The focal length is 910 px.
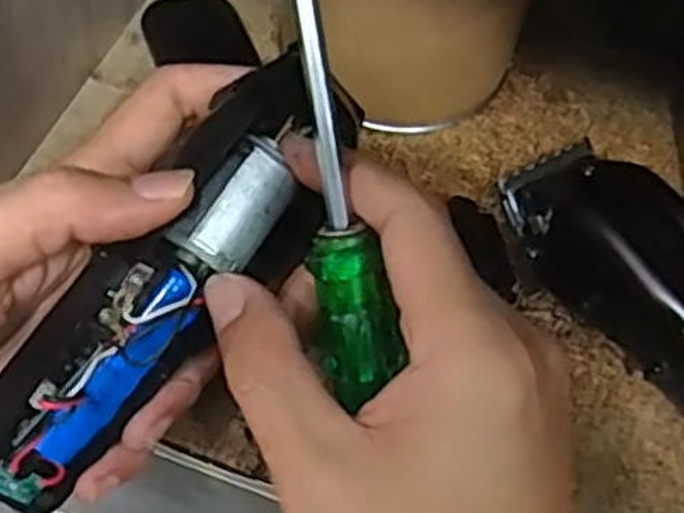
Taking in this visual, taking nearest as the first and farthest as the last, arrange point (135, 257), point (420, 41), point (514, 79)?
1. point (135, 257)
2. point (420, 41)
3. point (514, 79)

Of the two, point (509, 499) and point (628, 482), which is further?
point (628, 482)

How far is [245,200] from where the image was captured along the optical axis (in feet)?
0.861

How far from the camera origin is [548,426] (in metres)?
0.231

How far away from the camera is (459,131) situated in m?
0.389

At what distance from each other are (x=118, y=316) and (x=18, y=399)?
0.118ft

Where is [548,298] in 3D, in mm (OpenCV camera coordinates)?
(78, 16, 347)

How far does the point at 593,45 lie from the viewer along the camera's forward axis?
1.356ft

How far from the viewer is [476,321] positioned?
0.732ft

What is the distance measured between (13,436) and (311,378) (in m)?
0.088

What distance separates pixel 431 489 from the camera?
22.0 cm

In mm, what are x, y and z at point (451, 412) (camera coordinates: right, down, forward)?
(26, 38, 220)

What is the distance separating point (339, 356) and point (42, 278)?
0.087 m

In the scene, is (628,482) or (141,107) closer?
(141,107)

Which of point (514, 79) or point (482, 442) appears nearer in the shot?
point (482, 442)

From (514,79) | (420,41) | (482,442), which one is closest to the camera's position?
(482,442)

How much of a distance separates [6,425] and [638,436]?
208mm

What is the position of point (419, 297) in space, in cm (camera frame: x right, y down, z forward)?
(2.0, 1.0, 23.0)

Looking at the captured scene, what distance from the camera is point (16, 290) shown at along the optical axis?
0.809 ft

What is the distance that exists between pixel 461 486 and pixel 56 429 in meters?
0.121

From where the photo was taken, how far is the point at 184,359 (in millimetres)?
276

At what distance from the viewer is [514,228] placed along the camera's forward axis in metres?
0.352

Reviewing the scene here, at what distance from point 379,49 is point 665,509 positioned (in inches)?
7.54
